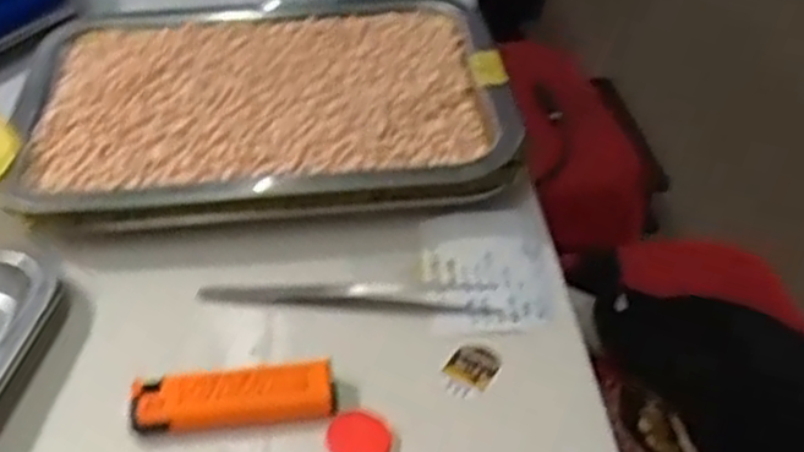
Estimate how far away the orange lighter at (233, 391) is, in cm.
37.9
